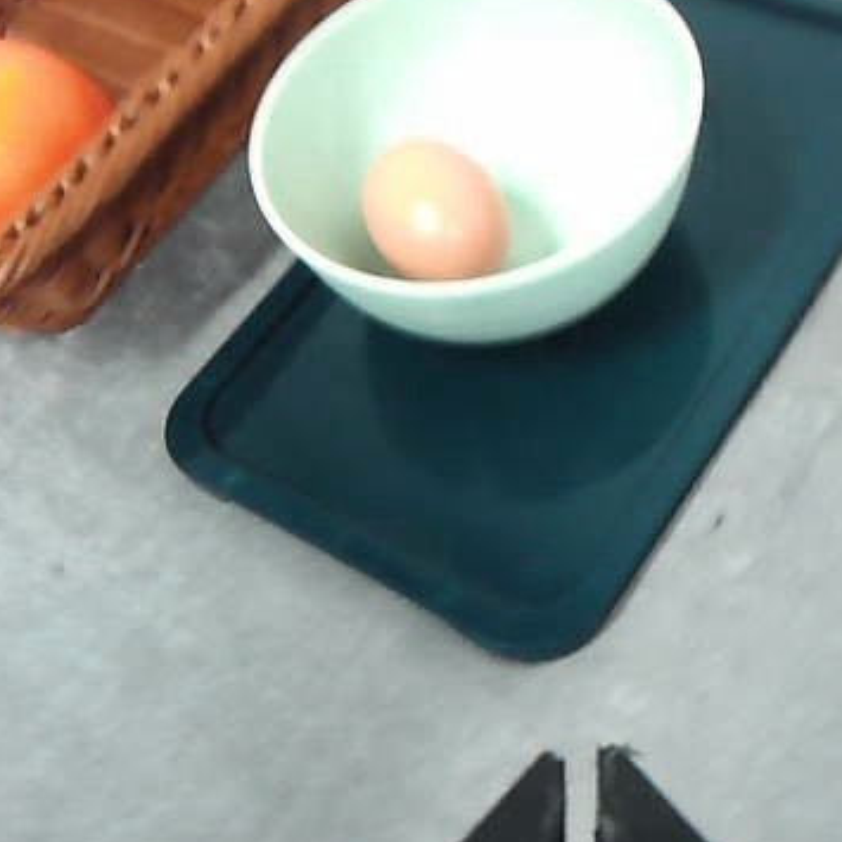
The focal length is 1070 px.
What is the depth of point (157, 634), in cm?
32.2
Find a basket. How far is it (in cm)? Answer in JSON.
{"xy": [202, 58], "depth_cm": 34.3}
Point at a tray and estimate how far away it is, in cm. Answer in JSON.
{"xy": [501, 485], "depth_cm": 32.4}
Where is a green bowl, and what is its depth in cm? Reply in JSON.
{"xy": [560, 72], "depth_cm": 34.8}
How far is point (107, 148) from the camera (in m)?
0.330
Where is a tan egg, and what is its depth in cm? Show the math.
Position in the image: (432, 207)
Edges: (364, 208), (504, 208)
Size in the image = 504 − 364 = 140 px
Actual size ≈ 4.2 cm
Depth = focal length × actual size ÷ size in the image = 1070 × 4.2 ÷ 140 = 32.1 cm
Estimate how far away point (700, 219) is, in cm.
35.8
